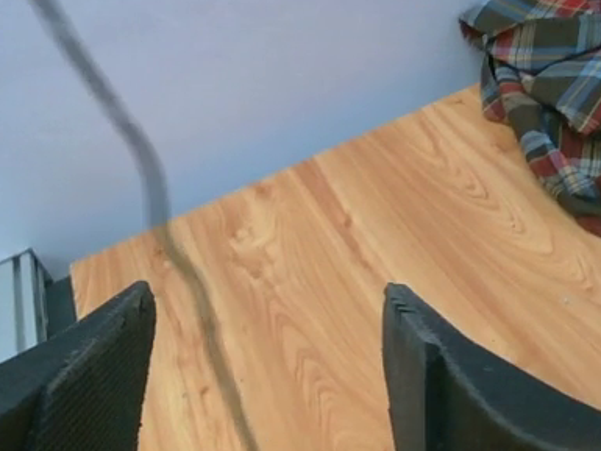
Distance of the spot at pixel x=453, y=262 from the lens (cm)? Estimated at 54.7 centimetres.
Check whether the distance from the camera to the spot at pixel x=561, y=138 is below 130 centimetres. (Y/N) Y
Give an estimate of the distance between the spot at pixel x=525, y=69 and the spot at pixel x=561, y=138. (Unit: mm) They're about 97 millimetres apart.
